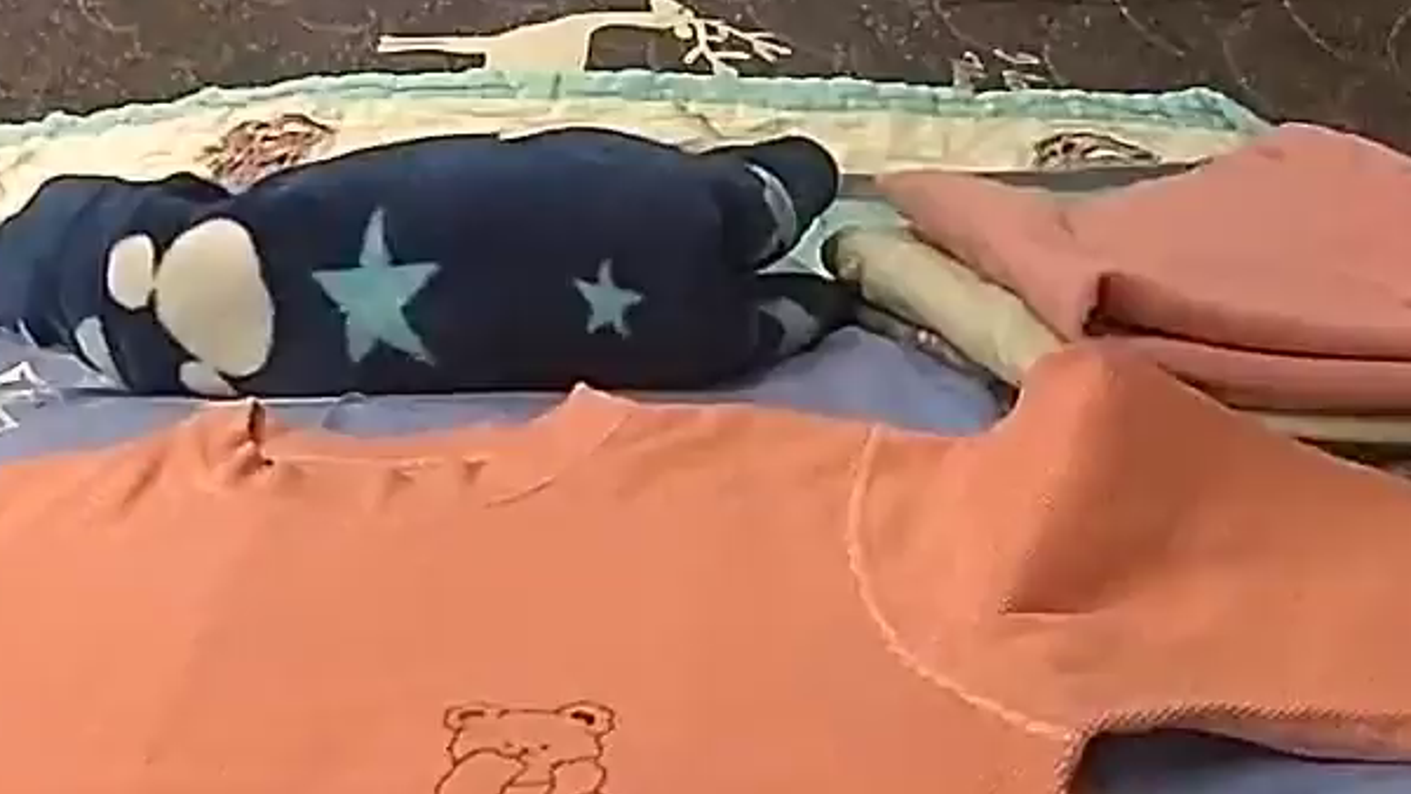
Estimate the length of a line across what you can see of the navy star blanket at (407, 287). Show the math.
Actual size ≈ 9.3 cm
Edges: (405, 145), (410, 391)
Apparent size = √((410 − 405)² + (391 − 145)²) = 246 px
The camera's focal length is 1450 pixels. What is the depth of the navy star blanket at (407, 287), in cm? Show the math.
Distance from the camera = focal length × actual size ÷ apparent size = 1450 × 9.3 ÷ 246 = 54.8 cm
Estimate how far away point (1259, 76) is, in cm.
107.0
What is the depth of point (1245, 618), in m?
0.374
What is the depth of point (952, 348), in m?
0.547
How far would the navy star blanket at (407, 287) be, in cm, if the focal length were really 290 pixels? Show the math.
Distance from the camera = focal length × actual size ÷ apparent size = 290 × 9.3 ÷ 246 = 11.0 cm
